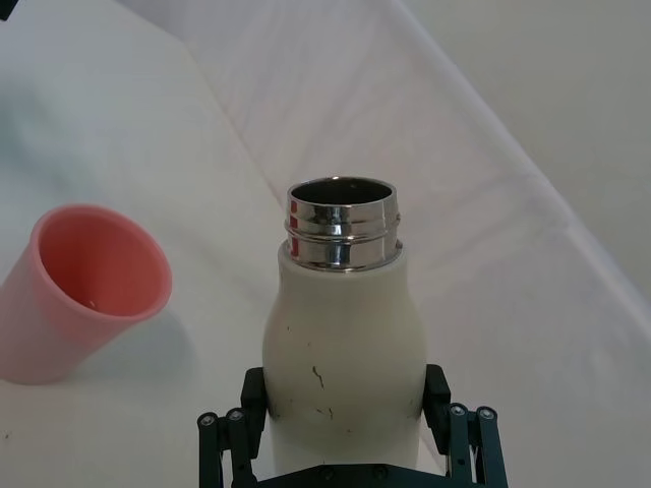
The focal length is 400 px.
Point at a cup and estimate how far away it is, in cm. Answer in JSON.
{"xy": [92, 275], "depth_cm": 22.5}
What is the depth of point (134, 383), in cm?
25.4
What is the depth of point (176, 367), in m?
0.285
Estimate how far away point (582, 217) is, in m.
0.517
